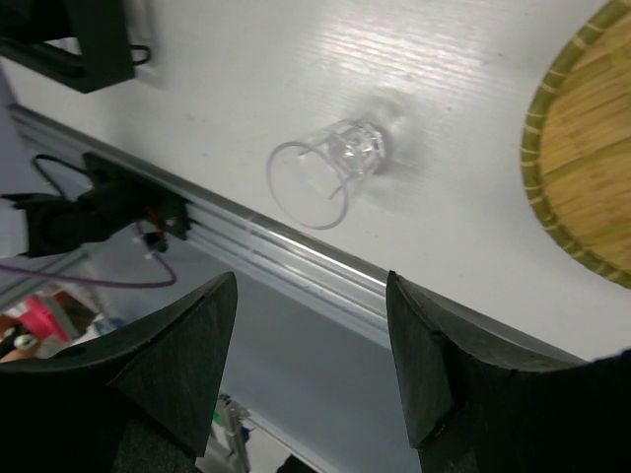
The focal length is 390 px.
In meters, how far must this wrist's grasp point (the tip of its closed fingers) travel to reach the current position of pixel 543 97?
0.154

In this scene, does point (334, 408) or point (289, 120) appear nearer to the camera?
point (289, 120)

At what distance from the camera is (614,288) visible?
250mm

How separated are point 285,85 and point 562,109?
19.5 cm

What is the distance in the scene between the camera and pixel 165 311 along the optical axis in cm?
10.4

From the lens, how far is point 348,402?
0.529 metres

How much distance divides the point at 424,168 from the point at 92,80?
284 mm

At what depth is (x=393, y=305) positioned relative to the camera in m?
0.130

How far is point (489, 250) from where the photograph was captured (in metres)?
0.286

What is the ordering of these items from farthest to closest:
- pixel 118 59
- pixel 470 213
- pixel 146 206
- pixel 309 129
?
pixel 146 206 > pixel 118 59 > pixel 309 129 > pixel 470 213

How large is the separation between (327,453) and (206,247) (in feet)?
1.438

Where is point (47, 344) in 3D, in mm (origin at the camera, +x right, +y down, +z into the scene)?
(-957, 382, 1332)

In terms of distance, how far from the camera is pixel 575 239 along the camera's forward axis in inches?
8.98

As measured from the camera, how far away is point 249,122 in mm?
349

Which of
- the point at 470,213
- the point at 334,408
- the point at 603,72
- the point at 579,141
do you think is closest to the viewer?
the point at 603,72

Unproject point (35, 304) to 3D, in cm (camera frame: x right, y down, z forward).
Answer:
(-94.8, 23.2, 126.0)

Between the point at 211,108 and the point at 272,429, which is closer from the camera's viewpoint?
the point at 211,108

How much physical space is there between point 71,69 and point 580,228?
15.87 inches

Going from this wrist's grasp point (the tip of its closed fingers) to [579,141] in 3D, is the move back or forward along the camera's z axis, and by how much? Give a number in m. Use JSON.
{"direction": "forward", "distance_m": 0.056}

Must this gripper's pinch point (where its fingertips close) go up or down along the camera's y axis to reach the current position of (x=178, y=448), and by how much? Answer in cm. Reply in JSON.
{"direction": "down", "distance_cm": 3.3}

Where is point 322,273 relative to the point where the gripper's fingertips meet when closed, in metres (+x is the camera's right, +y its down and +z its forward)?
(0.005, 0.022, 0.258)

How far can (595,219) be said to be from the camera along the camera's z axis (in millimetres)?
221

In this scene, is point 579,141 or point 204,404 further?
point 579,141

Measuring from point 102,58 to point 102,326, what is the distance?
0.727m

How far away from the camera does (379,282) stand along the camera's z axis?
1.202 ft

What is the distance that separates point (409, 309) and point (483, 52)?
0.596 ft

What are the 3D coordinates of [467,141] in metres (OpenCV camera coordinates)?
(0.095, -0.061, 0.252)
